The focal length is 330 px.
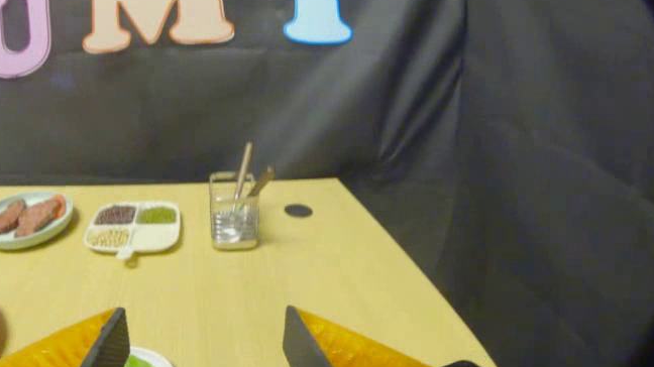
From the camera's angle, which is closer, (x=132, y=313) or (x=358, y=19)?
(x=132, y=313)

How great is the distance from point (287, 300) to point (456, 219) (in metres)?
0.64

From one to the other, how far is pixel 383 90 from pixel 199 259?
0.60 meters

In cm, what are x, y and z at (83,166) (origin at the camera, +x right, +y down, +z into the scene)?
(-62.1, -5.2, 68.6)

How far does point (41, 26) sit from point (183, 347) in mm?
866

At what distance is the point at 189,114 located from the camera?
2.377ft

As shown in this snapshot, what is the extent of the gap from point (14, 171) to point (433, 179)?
1162 millimetres

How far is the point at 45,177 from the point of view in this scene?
655mm

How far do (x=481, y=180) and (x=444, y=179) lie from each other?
116mm

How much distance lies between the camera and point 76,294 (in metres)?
0.31

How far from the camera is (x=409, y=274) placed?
1.580ft

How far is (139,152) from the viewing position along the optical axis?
2.379ft

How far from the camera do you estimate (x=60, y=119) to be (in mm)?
616

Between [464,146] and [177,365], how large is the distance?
0.83 meters

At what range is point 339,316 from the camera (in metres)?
0.38

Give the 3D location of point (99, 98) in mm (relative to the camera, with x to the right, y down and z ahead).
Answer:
(-531, -246, 635)

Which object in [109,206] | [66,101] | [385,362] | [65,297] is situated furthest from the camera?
[66,101]

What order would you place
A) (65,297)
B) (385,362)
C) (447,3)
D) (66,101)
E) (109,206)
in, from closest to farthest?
1. (385,362)
2. (65,297)
3. (109,206)
4. (66,101)
5. (447,3)

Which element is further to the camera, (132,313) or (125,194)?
(125,194)

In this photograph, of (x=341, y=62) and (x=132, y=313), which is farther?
(x=341, y=62)

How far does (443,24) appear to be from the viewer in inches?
28.86

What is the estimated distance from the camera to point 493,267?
2.479 ft

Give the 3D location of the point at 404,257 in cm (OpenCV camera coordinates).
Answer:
(13.3, 13.5, 52.7)
